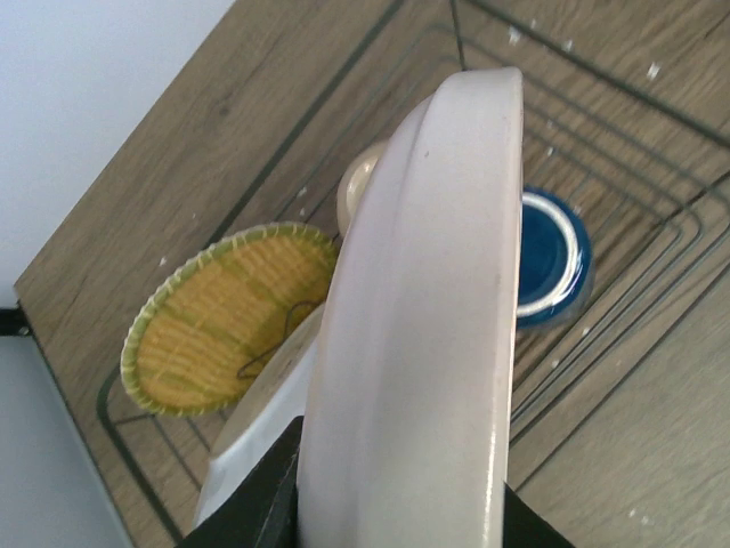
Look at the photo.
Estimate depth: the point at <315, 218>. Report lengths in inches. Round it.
~17 inches
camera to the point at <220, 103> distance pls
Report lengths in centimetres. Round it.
~49 centimetres
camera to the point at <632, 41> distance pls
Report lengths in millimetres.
~339 millimetres
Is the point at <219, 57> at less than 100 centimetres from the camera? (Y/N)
Y
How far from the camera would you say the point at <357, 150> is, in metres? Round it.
~0.42 metres
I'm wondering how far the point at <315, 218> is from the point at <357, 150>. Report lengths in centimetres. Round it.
~8 centimetres
